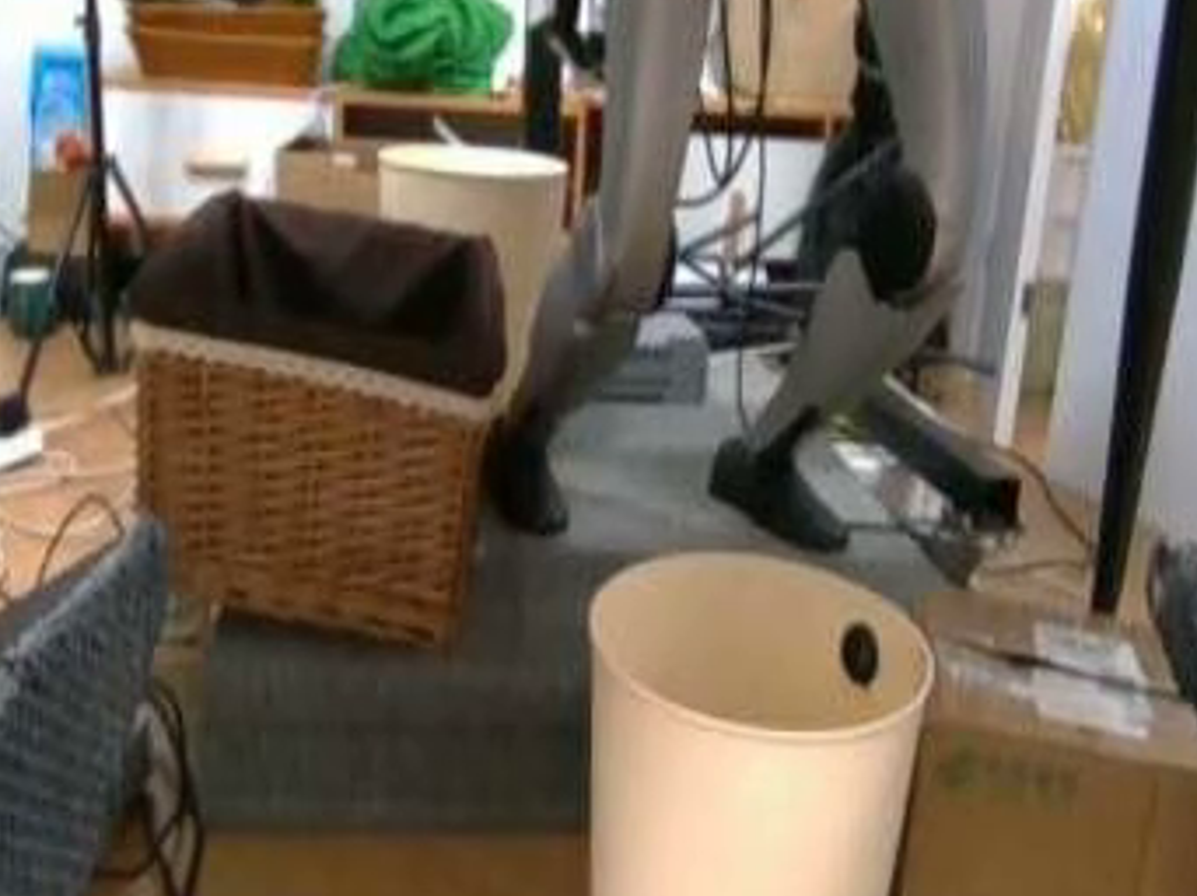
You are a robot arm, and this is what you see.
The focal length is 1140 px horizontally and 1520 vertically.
The overall length of the wicker basket seen at (309, 481) works out to 0.290 m.
